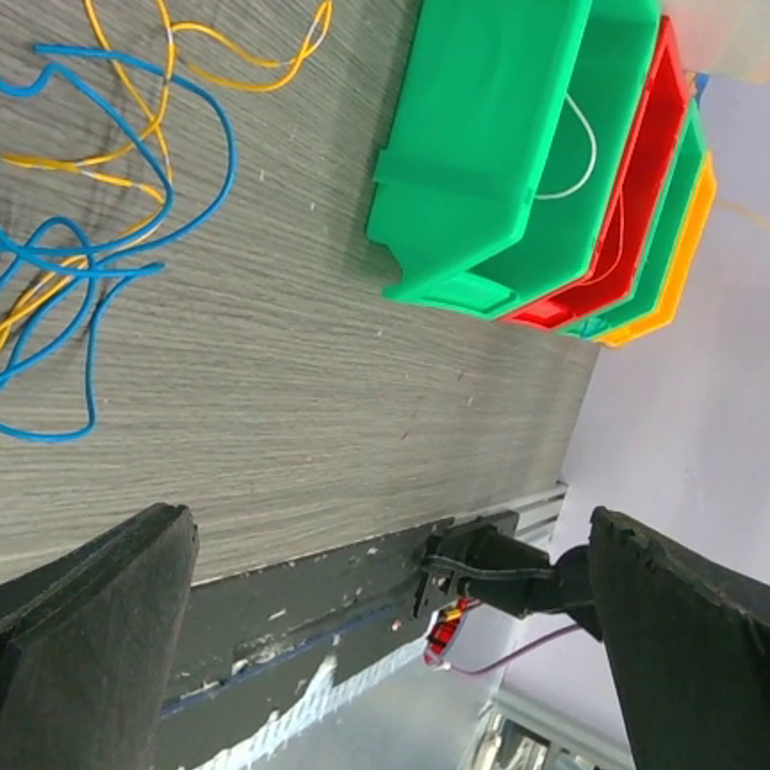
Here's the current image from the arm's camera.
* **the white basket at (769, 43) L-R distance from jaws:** Right 18.4 cm.
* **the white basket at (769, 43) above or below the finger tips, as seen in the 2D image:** Above.
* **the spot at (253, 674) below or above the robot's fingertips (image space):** Below.
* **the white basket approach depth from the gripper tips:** 27.9 cm.
